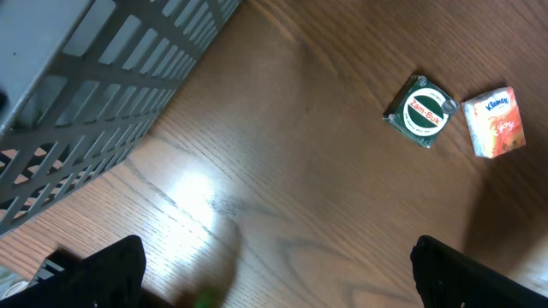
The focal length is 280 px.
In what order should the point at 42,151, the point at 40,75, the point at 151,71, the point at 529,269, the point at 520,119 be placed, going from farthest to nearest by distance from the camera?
the point at 529,269, the point at 520,119, the point at 151,71, the point at 42,151, the point at 40,75

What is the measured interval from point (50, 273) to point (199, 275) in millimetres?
182

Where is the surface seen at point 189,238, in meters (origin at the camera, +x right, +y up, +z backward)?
(-0.112, -0.109, -0.361)

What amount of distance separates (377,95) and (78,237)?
1.383ft

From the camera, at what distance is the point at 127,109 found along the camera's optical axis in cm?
21.2

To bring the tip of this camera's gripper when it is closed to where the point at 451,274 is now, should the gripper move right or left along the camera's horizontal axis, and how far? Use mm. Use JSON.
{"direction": "right", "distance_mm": 47}

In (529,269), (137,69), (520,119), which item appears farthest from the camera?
(529,269)

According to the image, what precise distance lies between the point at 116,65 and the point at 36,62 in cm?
5.9

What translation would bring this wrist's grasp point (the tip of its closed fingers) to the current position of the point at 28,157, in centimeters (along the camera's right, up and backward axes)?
(-11.8, 3.2, -3.7)

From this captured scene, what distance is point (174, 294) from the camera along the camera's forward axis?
37.3 cm

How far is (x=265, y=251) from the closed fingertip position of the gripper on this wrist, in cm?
29.0

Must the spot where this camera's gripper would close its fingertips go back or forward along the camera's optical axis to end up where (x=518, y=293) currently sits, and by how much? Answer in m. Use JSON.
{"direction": "back", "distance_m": 0.036}

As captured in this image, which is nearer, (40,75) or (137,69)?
(40,75)

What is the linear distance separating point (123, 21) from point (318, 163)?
0.889 ft

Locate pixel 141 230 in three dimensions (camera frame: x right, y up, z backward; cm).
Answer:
(-17.3, -9.8, -35.7)

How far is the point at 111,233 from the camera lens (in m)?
0.356

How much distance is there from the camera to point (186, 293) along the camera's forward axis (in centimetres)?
37.3

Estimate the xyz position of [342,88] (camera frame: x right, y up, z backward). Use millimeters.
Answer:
(82, 81, -341)

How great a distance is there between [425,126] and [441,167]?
72 mm

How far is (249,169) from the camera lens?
0.351 metres

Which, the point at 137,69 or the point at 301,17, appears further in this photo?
the point at 301,17

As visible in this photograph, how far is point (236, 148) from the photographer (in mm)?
347

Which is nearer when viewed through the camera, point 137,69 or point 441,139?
point 137,69

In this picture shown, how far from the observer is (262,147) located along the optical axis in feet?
1.141

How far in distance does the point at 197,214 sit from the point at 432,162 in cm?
31.2

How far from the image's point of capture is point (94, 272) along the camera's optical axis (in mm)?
75

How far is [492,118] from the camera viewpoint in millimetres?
322
